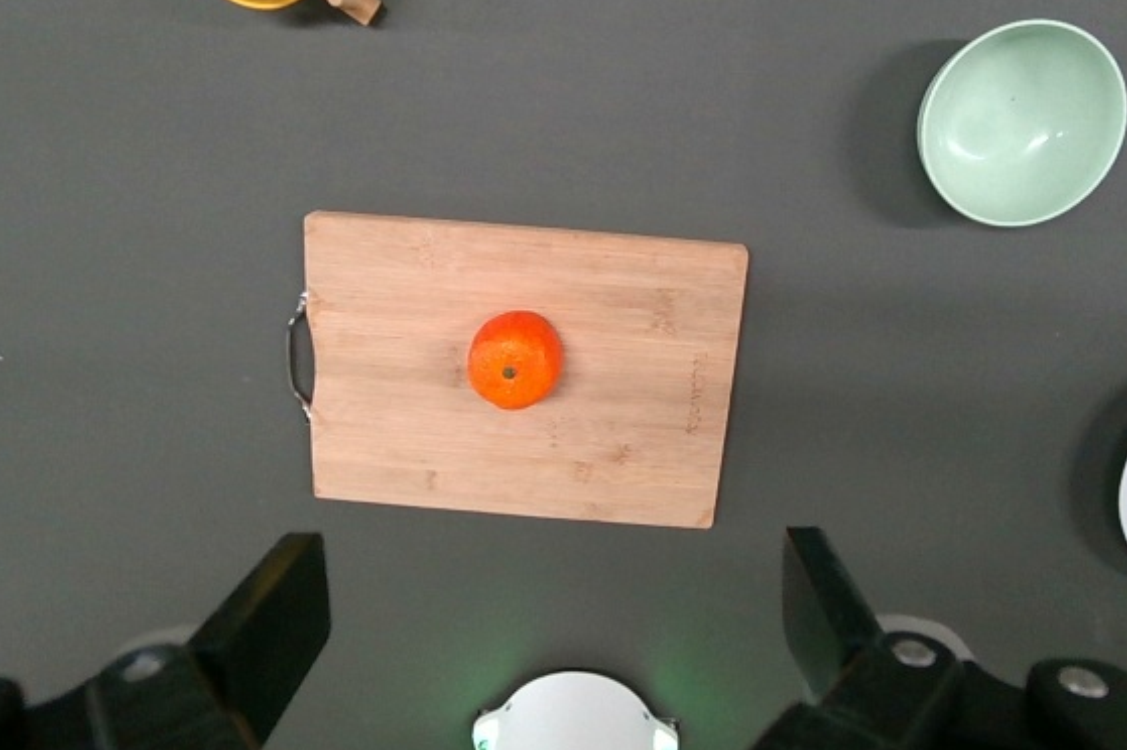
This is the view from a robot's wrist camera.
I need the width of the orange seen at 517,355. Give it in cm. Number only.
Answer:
6.6
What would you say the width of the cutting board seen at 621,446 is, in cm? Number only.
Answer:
32.5
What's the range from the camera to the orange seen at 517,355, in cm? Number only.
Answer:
54.6
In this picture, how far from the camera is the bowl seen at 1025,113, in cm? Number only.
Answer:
55.2
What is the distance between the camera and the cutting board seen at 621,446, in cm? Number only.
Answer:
62.5
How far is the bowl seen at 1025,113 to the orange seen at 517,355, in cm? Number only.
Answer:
39.9
